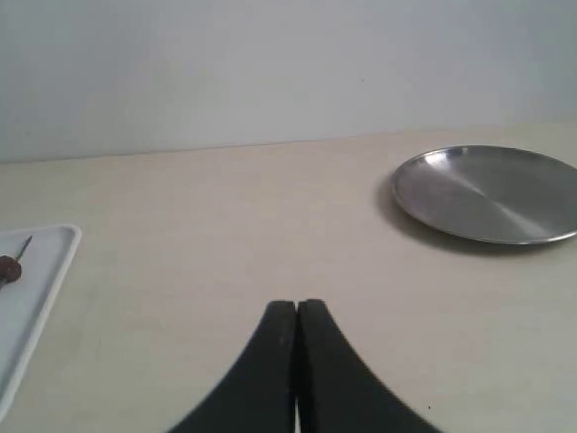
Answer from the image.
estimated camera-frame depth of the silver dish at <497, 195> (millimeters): 527
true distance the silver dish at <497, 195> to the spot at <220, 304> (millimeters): 318
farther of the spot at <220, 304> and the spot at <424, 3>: spot at <424, 3>
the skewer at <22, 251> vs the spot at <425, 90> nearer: skewer at <22, 251>
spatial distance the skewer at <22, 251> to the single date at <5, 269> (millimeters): 48
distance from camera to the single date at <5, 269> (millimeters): 439
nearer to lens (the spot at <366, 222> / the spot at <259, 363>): spot at <259, 363>
